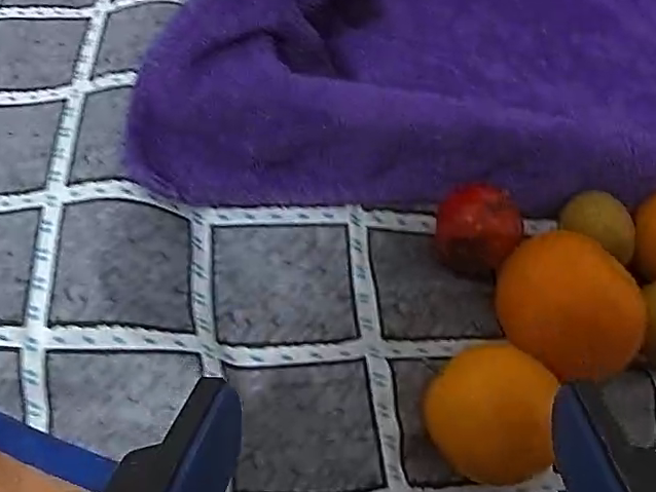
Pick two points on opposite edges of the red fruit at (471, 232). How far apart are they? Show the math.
True span ~ 2.5 cm
Opposite edges: (445, 265), (505, 192)
Span in pixels = sqrt((505 - 445)**2 + (265 - 192)**2) = 94 px
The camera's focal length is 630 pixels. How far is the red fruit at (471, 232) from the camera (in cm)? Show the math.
Depth = focal length * true span / span in pixels = 630 * 2.5 / 94 = 16.8 cm
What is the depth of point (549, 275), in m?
0.146
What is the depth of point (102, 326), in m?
0.130
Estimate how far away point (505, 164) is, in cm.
16.6
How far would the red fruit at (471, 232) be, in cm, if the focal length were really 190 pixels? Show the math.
Depth = focal length * true span / span in pixels = 190 * 2.5 / 94 = 5.1 cm
